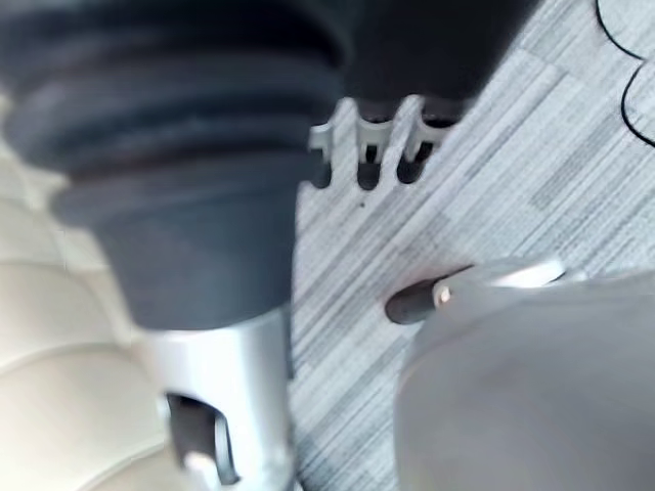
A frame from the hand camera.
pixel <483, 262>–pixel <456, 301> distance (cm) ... 37.3
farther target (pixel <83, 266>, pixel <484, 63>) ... pixel <83, 266>
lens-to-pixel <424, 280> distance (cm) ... 53.2
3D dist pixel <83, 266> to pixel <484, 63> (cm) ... 66.4
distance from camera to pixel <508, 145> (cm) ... 52.4
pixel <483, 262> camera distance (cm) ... 50.8
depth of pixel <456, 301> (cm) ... 18.7
